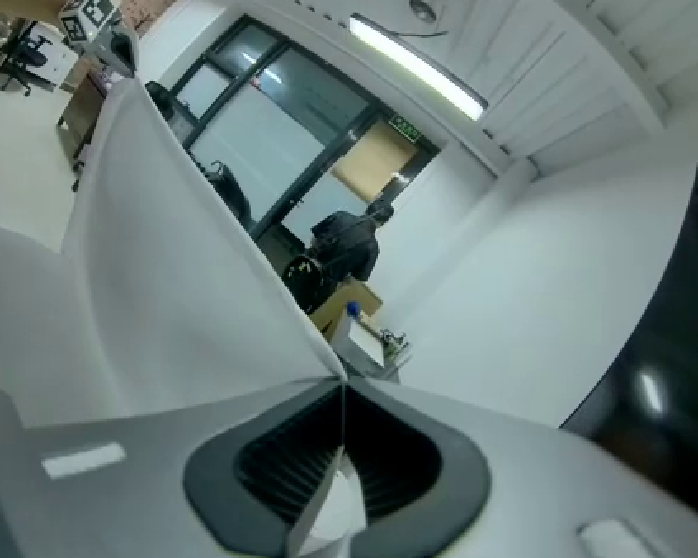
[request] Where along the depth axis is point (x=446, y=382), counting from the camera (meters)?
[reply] roughly 1.10 meters
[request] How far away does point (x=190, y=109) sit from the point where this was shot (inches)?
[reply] roughly 102 inches
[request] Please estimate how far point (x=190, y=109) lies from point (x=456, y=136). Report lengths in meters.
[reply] roughly 3.39 meters
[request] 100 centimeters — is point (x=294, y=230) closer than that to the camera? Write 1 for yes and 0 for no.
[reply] 0
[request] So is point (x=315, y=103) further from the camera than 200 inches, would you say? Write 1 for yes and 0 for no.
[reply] 0
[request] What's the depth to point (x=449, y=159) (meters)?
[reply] roughly 2.21 meters
